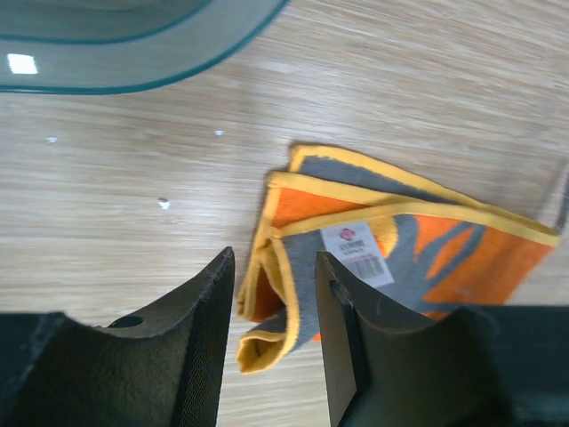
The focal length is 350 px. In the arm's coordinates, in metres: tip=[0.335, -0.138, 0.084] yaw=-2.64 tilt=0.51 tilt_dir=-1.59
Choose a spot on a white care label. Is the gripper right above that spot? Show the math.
White care label: at (350, 242)
Spot straight below the gripper: (246, 195)
Gap right in the image: about 0.061 m
Gap up in the image: about -0.029 m
Image right, in the arm's axes = (cos(yaw), sin(yaw)) = (cos(-2.64), sin(-2.64)) = (-0.877, -0.481)
Image up, in the arm's axes = (-sin(yaw), cos(yaw)) = (0.481, -0.877)
Move = gap right * image right + gap up * image up = 0.061 * (-0.877, -0.481) + (-0.029) * (0.481, -0.877) = (-0.067, -0.004) m
New position = tip + move = (0.335, -0.138) + (-0.067, -0.004) = (0.268, -0.142) m
Length of the move = sqrt((-0.067)^2 + (-0.004)^2) = 0.067 m
Lined up (within 0.02 m)? 0.067 >= 0.02, so no
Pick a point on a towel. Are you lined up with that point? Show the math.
Towel: at (451, 249)
Spot straight below the gripper: (246, 195)
Gap right in the image: about 0.151 m
Gap up in the image: about -0.055 m
Image right, in the arm's axes = (cos(yaw), sin(yaw)) = (cos(-2.64), sin(-2.64)) = (-0.877, -0.481)
Image up, in the arm's axes = (-sin(yaw), cos(yaw)) = (0.481, -0.877)
Move = gap right * image right + gap up * image up = 0.151 * (-0.877, -0.481) + (-0.055) * (0.481, -0.877) = (-0.159, -0.024) m
New position = tip + move = (0.335, -0.138) + (-0.159, -0.024) = (0.176, -0.162) m
Length of the move = sqrt((-0.159)^2 + (-0.024)^2) = 0.161 m
Lined up (within 0.02 m)? 0.161 >= 0.02, so no
